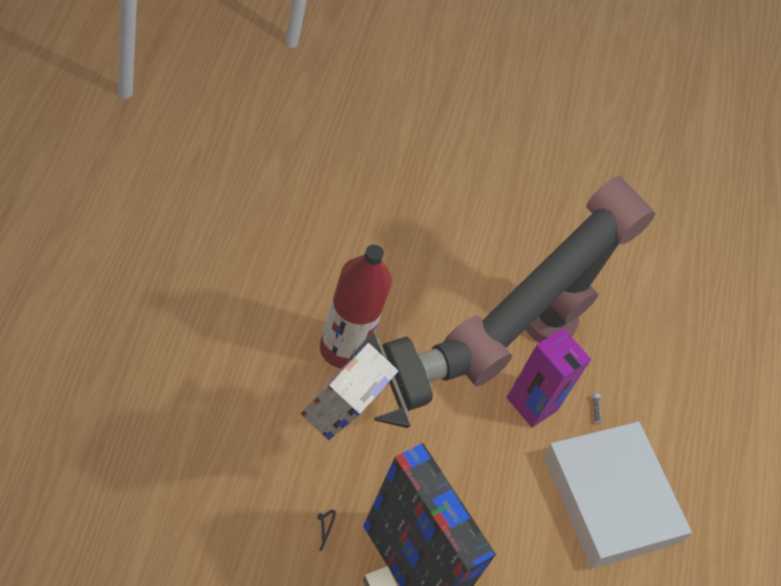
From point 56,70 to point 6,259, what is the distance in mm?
458

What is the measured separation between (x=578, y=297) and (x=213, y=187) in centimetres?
73.1

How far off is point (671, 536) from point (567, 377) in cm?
33.0

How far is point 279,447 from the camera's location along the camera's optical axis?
7.287ft

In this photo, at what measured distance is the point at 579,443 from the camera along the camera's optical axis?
2.283 metres

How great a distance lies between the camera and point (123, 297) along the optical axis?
2320mm

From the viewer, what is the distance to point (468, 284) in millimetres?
2485

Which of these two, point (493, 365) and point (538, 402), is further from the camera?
point (538, 402)

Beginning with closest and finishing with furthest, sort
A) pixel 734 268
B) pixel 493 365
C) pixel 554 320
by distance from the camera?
pixel 493 365 < pixel 554 320 < pixel 734 268

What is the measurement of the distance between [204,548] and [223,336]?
0.402m

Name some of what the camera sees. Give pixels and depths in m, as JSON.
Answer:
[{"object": "box", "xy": [615, 494], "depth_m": 2.242}]

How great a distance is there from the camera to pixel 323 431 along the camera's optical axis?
6.787ft

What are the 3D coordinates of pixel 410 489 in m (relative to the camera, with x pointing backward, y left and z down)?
(-1.942, -0.030, 0.295)

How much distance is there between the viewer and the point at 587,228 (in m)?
2.161

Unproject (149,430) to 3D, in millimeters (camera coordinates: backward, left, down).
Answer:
(-2190, 409, 233)

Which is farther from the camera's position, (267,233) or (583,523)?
(267,233)

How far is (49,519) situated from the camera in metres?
2.072

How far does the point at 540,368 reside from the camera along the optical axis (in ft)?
7.312
